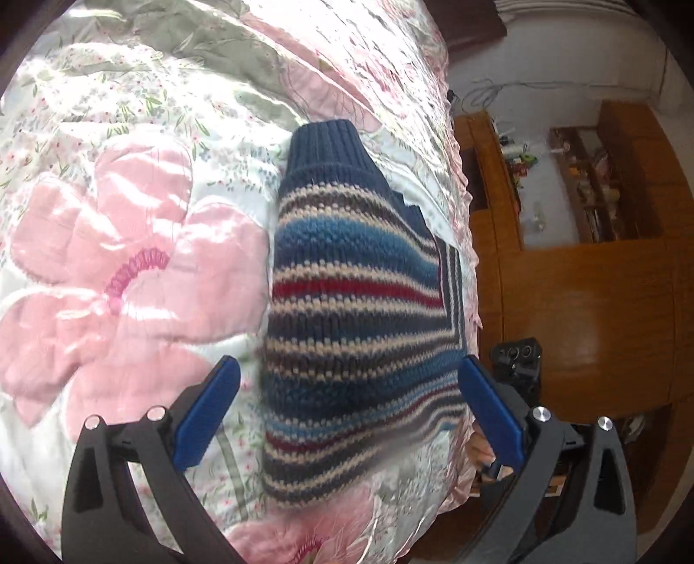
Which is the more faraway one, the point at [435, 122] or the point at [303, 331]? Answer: the point at [435, 122]
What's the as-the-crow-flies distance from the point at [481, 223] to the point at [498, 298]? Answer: approximately 51 centimeters
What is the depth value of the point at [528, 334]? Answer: approximately 133 centimeters
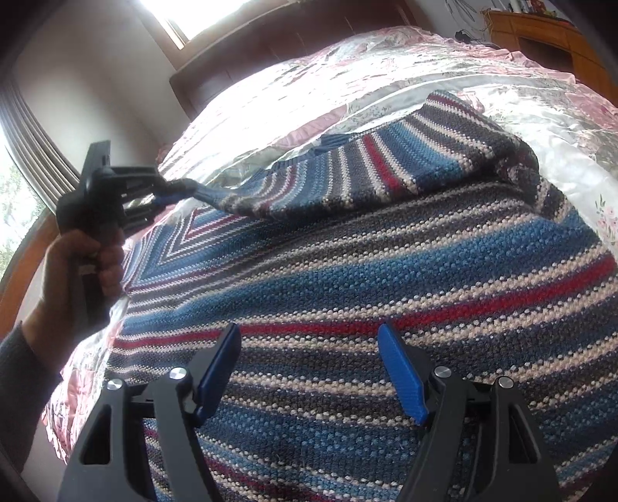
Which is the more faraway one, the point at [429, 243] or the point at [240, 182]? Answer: the point at [240, 182]
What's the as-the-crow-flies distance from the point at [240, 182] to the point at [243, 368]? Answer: approximately 36 centimeters
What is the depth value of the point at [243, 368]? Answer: approximately 14 centimeters
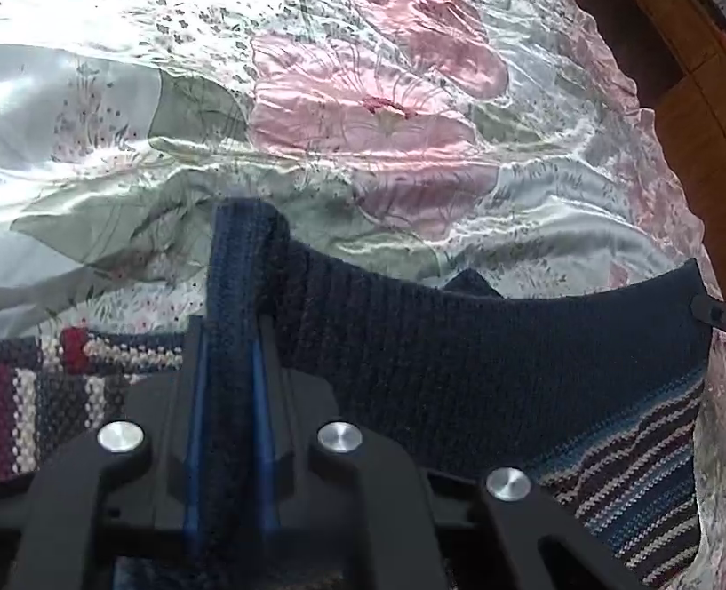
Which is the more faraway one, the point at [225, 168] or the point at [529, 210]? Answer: the point at [529, 210]
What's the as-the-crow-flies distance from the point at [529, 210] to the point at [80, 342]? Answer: approximately 38 centimeters
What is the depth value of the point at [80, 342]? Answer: approximately 20 centimeters
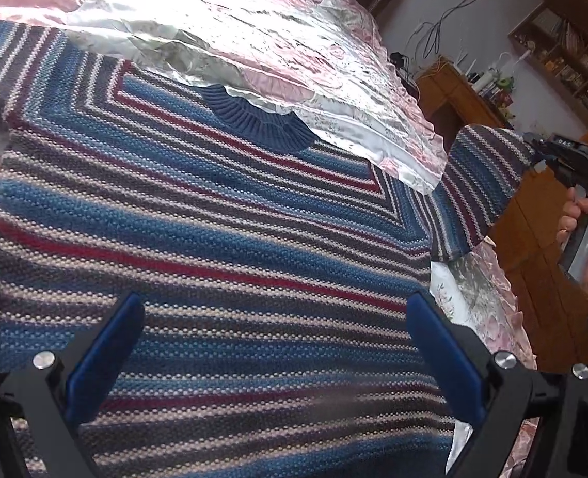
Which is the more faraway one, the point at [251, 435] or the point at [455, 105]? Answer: the point at [455, 105]
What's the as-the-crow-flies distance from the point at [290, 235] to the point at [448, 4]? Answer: approximately 230 centimeters
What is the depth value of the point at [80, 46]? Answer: approximately 28 centimeters
